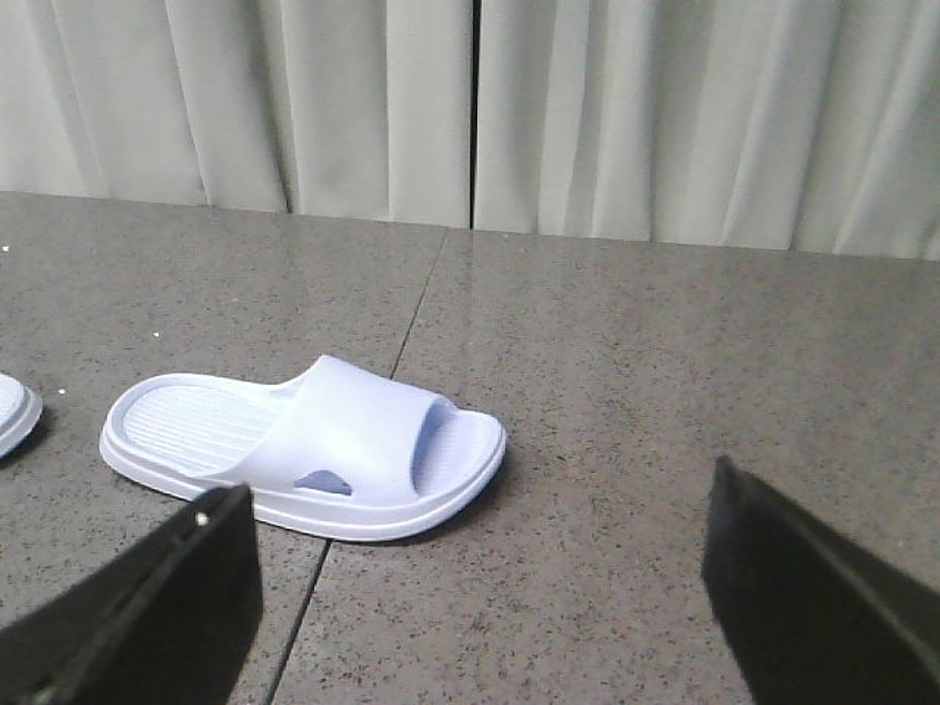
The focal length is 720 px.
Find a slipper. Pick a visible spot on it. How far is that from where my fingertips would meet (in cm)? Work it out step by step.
Where the fingertips would meet: pixel (483, 534), depth ≈ 11.7 cm
Slipper: pixel (350, 454), depth ≈ 39.6 cm
Forward = object depth - fingertip depth = 39.6 - 11.7 = 27.9 cm
Right of the fingertips ≈ -6.6 cm
Down from the fingertips ≈ 3.3 cm
Straight-line distance = √(forward² + right² + down²) = √(27.9² + (-6.6)² + 3.3²) = 28.9 cm
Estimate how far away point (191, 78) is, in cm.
71.5
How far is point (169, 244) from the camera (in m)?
0.73
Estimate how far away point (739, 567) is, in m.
0.10
